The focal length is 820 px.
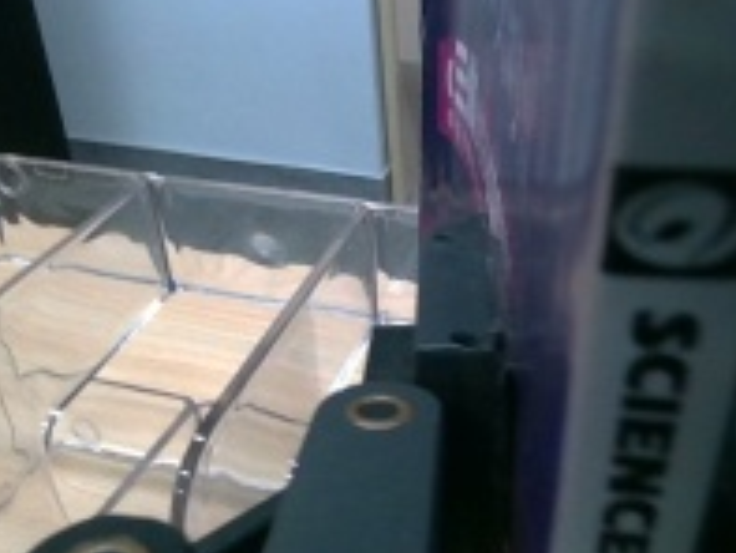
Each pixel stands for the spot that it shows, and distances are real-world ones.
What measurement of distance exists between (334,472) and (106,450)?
0.334 m

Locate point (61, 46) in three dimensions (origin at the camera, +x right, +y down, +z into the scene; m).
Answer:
(-0.637, -0.486, 1.765)

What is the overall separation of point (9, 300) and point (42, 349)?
0.082ft

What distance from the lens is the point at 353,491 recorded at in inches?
2.53

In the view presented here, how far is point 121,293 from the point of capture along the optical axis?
297 millimetres

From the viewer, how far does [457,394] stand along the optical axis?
0.080 metres

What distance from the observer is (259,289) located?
306mm

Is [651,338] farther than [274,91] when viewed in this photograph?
No

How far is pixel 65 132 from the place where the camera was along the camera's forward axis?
6.251 ft

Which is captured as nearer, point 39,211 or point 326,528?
point 326,528

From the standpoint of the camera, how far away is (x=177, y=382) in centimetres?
40.9

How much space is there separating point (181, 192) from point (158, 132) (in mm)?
1617

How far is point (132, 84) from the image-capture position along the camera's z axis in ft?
5.817

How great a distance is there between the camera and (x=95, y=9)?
1.687m

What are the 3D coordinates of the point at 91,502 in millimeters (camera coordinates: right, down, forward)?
(-111, 92, 352)

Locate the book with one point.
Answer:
[644,248]

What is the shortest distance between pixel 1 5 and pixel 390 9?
2.428 feet

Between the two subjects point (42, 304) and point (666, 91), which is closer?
point (666, 91)
